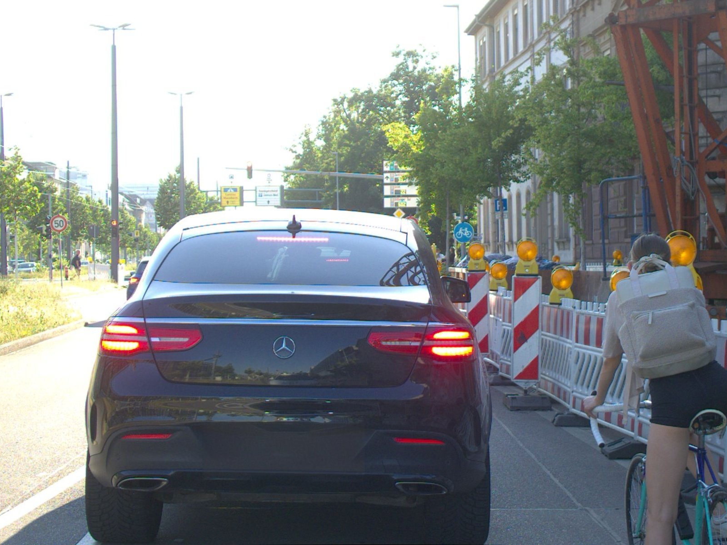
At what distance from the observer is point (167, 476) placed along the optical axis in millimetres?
7054

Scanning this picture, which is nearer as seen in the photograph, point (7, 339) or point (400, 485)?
point (400, 485)

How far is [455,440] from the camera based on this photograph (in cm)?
701

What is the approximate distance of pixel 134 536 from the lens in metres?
7.61

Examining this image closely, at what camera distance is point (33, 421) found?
1363cm

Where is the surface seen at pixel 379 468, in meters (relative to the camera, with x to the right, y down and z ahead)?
(0.07, 0.88, 7.00)

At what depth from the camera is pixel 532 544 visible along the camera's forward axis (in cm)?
823

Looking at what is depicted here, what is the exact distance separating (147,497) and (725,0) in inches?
371

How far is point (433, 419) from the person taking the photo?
703 cm

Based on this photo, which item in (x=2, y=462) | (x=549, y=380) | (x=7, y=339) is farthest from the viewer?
(x=7, y=339)

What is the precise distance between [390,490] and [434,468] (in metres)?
0.22

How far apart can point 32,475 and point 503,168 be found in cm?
3346

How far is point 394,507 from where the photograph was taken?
26.0 feet

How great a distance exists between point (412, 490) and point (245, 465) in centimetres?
76

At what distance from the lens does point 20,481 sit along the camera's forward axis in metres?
10.1

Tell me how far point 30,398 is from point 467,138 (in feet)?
96.2

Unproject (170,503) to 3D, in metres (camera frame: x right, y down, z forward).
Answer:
(-0.98, 1.17, 7.91)

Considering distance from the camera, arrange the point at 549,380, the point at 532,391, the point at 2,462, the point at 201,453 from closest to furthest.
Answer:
the point at 201,453, the point at 2,462, the point at 549,380, the point at 532,391

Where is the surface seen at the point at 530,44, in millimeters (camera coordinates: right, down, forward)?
(6858, -9314, 63940)

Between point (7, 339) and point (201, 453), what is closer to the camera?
point (201, 453)

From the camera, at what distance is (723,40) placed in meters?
15.9

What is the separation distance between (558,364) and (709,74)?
3264mm
